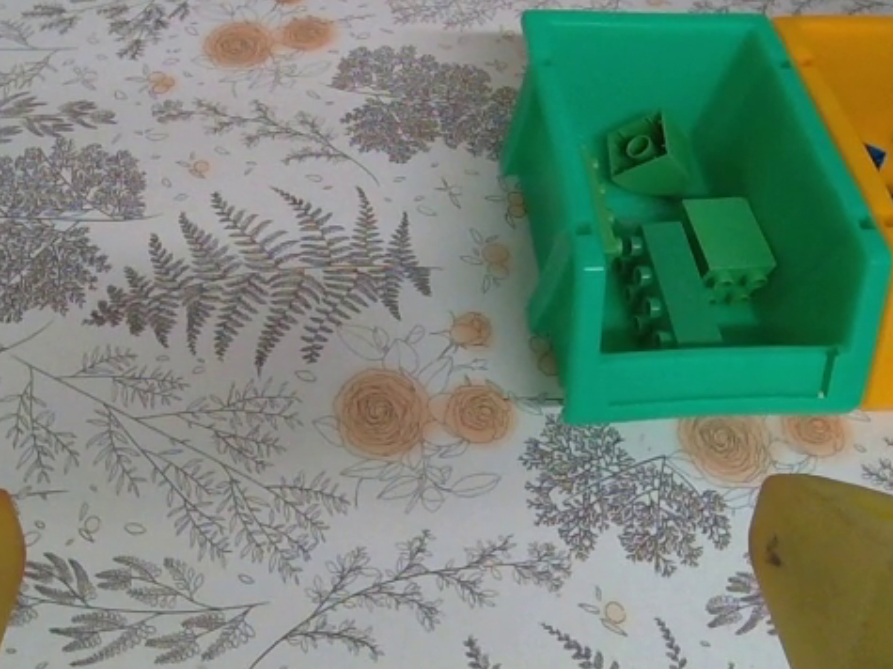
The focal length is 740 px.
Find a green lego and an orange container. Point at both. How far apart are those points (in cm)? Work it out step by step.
Green lego: at (734, 254), depth ≈ 32.4 cm
Orange container: at (884, 79), depth ≈ 37.3 cm
Gap across the image ≈ 13.7 cm
Depth gap = 37.3 - 32.4 = 4.9 cm
Total distance = √(gap across the image² + depth gap²) = √(13.7² + 4.9²) = 14.5 cm
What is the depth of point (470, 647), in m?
0.264
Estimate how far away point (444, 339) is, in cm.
33.2
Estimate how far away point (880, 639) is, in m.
0.072
